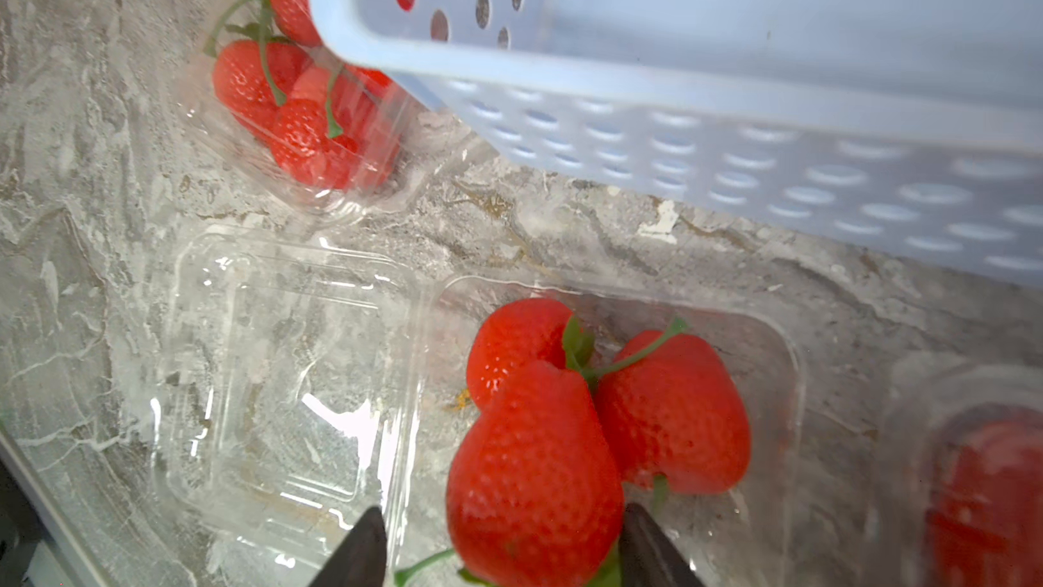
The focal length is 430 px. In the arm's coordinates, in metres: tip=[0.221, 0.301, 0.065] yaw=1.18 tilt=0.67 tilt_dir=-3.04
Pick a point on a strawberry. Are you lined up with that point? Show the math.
Strawberry: pixel (532, 479)
Going straight down, the gripper lands at: (509, 532)
Offset right in the picture ≈ 0.008 m
Offset up in the picture ≈ 0.013 m
Picture right, in the arm's axes = (cos(yaw), sin(yaw)) = (cos(1.18), sin(1.18)) = (0.381, 0.925)
Picture up, in the arm's axes = (-sin(yaw), cos(yaw)) = (-0.925, 0.381)
Move = offset right × picture right + offset up × picture up = 0.008 × (0.381, 0.925) + 0.013 × (-0.925, 0.381) = (-0.009, 0.012) m
Goal = tip + move = (0.221, 0.301) + (-0.009, 0.012) = (0.212, 0.313) m
Distance to move = √((-0.009)² + 0.012²) = 0.015 m
Lined up (within 0.02 m)? 0.015 < 0.02, so yes
